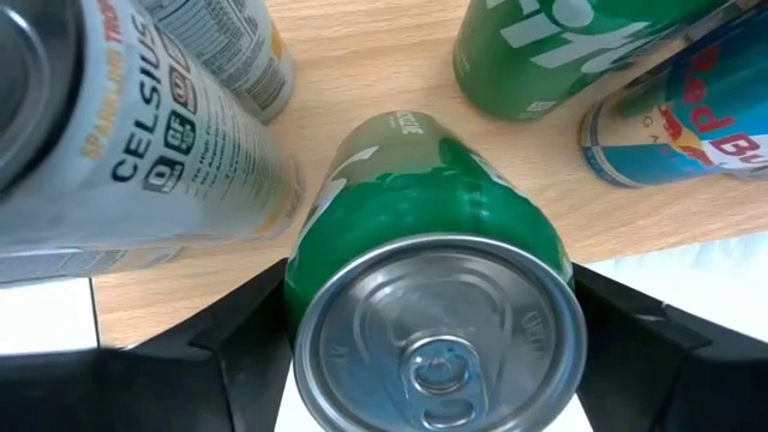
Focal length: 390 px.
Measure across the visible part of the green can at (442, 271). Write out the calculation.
True size ≈ 5.9 cm
Endpoints: (286, 271), (571, 271)
Apparent size = 571 - 286 = 285 px
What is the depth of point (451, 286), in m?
0.074
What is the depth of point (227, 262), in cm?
20.2
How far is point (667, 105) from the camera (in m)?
0.144
